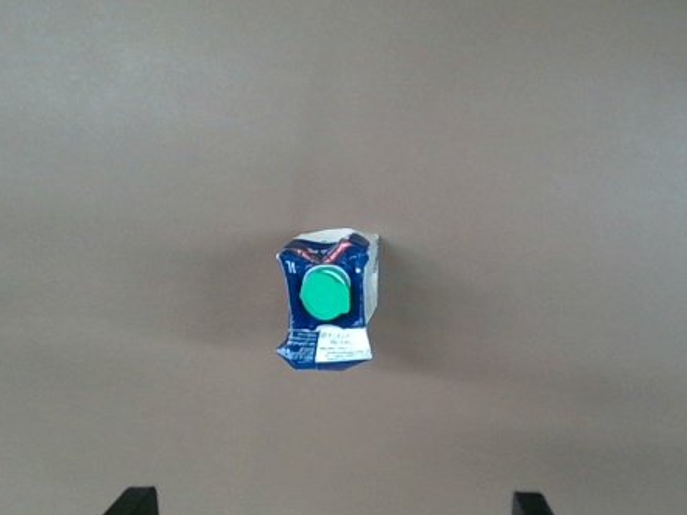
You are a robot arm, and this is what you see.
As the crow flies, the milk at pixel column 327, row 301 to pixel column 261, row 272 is 215 mm.
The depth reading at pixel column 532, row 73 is 542 mm.
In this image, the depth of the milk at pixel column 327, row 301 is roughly 373 mm.
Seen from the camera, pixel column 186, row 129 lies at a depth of 567 mm.
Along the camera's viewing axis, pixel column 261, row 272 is 577 mm out.
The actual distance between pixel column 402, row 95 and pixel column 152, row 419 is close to 395 mm.
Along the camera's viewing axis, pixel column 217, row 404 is 593 mm out.
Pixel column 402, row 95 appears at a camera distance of 552 mm.
